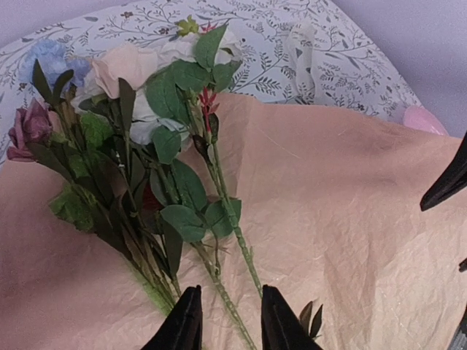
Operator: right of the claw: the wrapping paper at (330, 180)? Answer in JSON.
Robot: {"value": true}
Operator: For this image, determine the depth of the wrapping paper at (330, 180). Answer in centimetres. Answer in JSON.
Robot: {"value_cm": 24.1}
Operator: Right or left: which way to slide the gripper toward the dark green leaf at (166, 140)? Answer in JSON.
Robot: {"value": "left"}
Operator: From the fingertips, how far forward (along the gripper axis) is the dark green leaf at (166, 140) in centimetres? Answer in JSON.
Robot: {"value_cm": 13.1}
